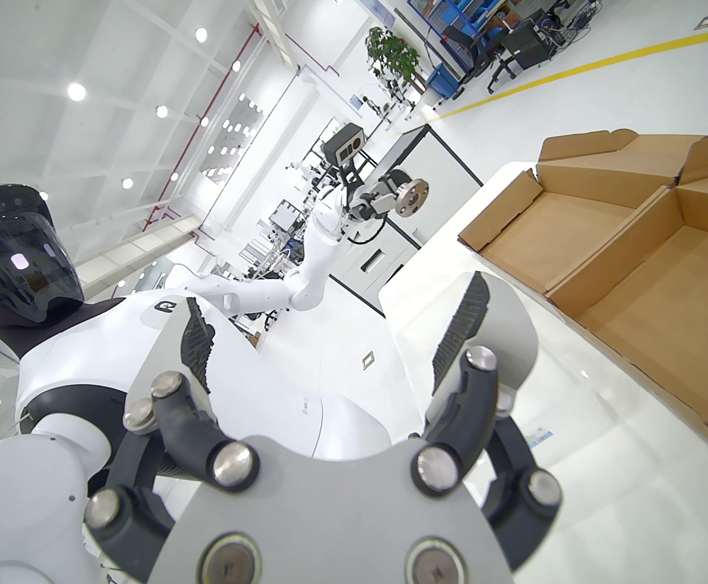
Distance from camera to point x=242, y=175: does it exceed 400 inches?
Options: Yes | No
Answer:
No
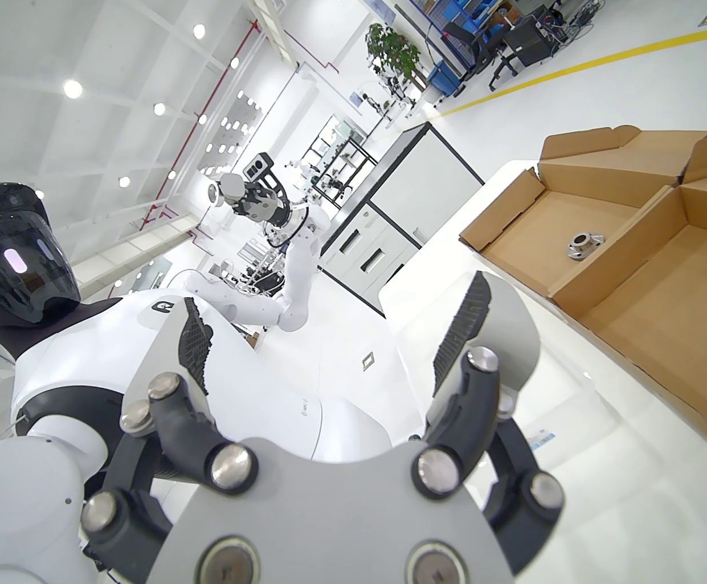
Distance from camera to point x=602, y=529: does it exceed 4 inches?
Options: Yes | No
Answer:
Yes
